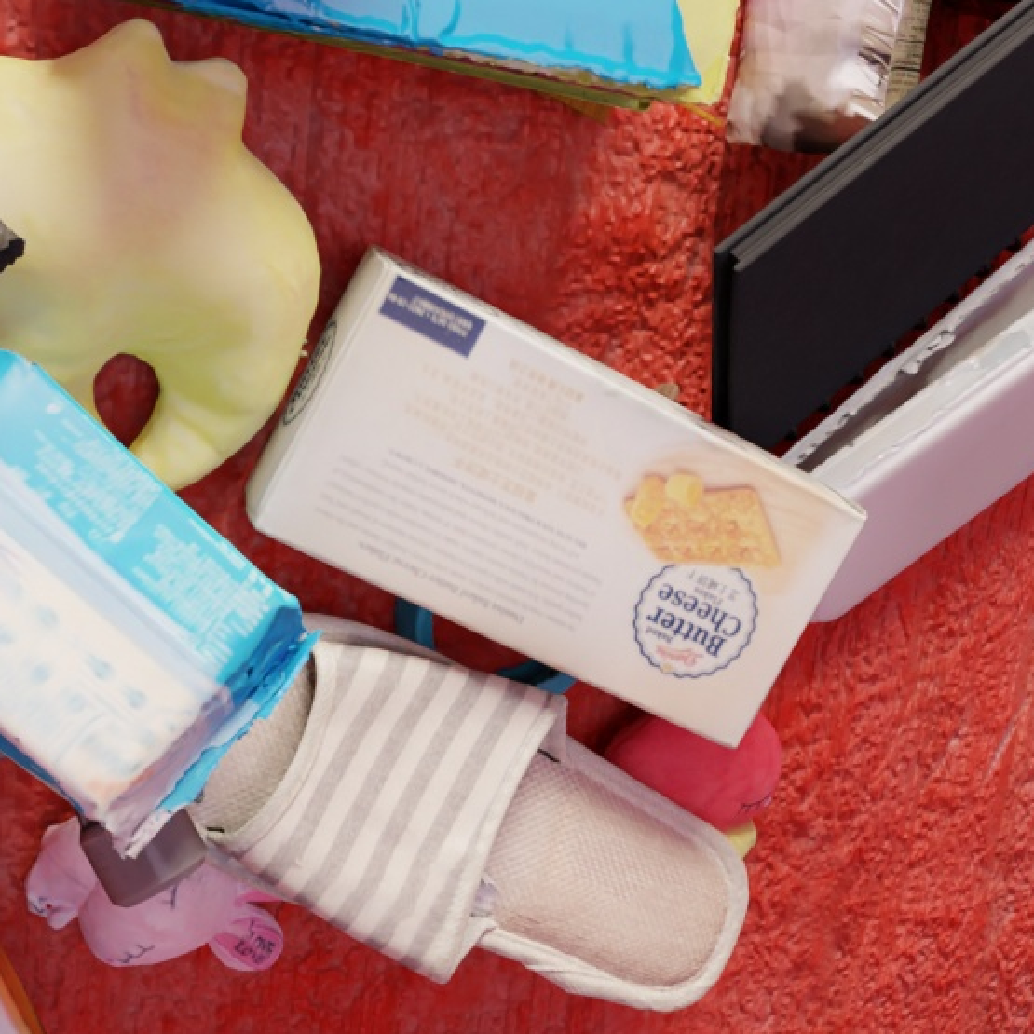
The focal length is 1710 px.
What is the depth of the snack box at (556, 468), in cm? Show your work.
Opposite edges: (297, 378), (803, 633)
Actual size ≈ 20.9 cm
Size in pixels = √((803 - 297)² + (633 - 378)²) = 567 px
Depth = focal length × actual size / size in pixels = 1710 × 20.9 / 567 = 63.0 cm
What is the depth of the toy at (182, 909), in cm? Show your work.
Opposite edges: (28, 873), (282, 950)
Actual size ≈ 9.9 cm
Size in pixels = √((282 - 28)² + (950 - 873)²) = 265 px
Depth = focal length × actual size / size in pixels = 1710 × 9.9 / 265 = 63.9 cm
